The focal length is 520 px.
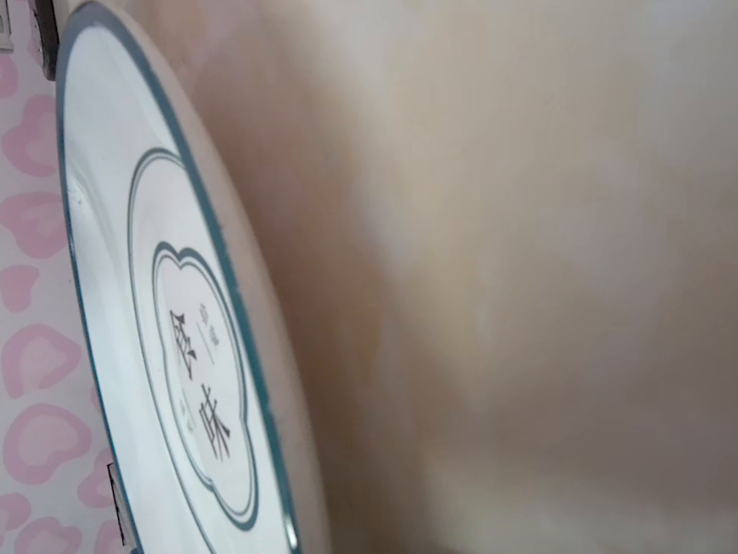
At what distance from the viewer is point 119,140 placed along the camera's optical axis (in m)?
0.14

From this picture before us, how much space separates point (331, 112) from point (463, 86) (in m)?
0.03

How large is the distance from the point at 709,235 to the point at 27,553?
578 millimetres

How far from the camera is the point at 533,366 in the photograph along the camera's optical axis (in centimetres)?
6.3

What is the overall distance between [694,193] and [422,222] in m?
0.03

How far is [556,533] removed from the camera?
6.5 cm

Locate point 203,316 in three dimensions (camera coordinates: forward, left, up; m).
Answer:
(0.140, 0.047, -0.011)

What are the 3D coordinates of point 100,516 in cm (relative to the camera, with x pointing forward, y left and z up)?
(47.4, 26.8, -22.4)

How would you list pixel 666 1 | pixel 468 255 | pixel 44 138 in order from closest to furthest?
pixel 666 1 → pixel 468 255 → pixel 44 138

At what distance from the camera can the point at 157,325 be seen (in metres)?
0.17

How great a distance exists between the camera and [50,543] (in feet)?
1.47

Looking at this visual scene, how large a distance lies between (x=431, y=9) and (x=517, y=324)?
3.7cm

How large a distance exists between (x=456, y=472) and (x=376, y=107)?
0.05 meters

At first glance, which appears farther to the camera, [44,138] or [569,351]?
[44,138]

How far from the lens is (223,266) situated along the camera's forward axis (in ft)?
0.23

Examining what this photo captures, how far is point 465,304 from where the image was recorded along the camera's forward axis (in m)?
0.07

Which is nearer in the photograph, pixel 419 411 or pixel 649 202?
pixel 649 202

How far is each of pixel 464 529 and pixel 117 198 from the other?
0.459ft

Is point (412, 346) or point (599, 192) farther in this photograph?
point (412, 346)

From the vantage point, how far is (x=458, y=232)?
0.07 m

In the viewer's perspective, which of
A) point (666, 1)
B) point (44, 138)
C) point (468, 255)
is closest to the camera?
point (666, 1)

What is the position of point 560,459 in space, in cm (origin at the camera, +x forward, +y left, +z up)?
(6.2, -2.2, -2.0)

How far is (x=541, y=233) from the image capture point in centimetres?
5.9
